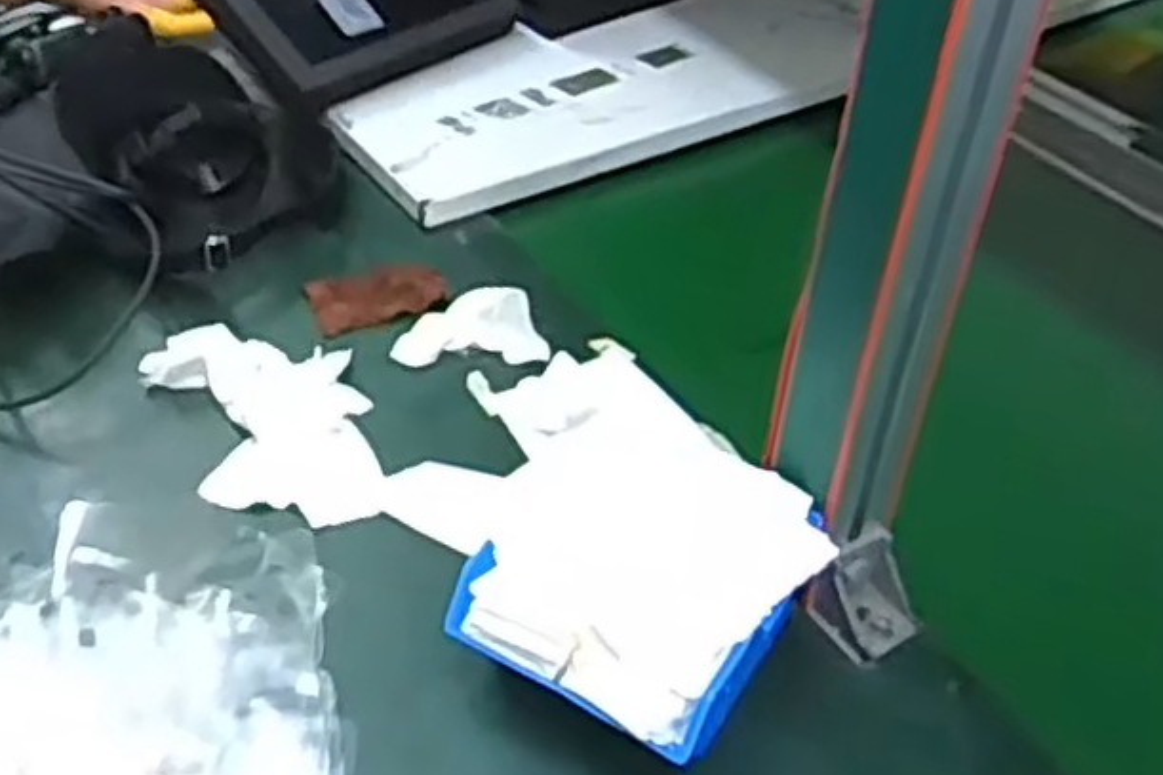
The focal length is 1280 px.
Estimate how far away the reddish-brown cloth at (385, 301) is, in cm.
79.6
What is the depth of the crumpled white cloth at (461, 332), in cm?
74.9
